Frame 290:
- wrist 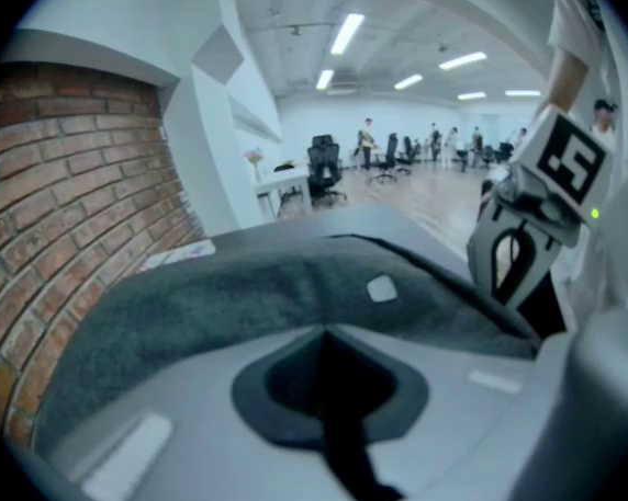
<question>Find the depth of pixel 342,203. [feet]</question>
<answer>8.6</answer>
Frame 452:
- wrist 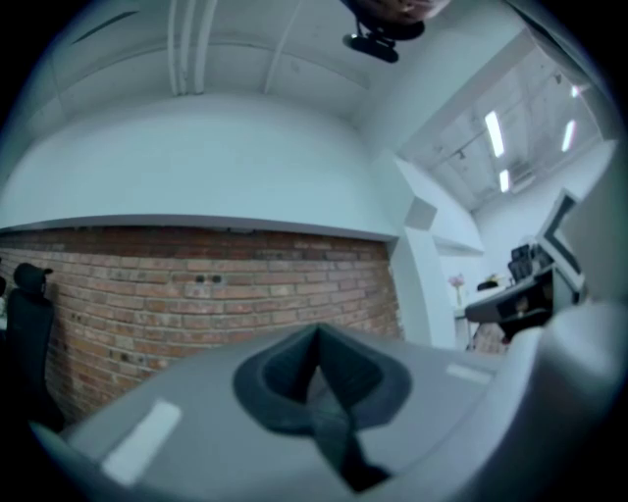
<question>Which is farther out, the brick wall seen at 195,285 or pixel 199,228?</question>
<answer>pixel 199,228</answer>
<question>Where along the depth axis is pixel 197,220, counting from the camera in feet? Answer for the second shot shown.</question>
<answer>1.6</answer>
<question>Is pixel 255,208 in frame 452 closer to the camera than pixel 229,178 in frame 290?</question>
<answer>yep</answer>
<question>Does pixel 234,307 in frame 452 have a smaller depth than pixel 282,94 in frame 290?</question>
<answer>yep</answer>
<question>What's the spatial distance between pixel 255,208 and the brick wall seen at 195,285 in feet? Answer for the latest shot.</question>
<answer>1.3</answer>
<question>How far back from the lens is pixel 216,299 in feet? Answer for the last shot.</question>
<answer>1.7</answer>
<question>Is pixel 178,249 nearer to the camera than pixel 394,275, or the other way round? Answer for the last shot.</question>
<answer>pixel 178,249</answer>
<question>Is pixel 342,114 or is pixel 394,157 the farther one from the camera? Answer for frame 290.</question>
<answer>pixel 342,114</answer>
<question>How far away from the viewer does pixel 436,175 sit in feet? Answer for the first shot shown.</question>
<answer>10.6</answer>
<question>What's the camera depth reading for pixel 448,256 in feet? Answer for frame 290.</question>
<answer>0.8</answer>
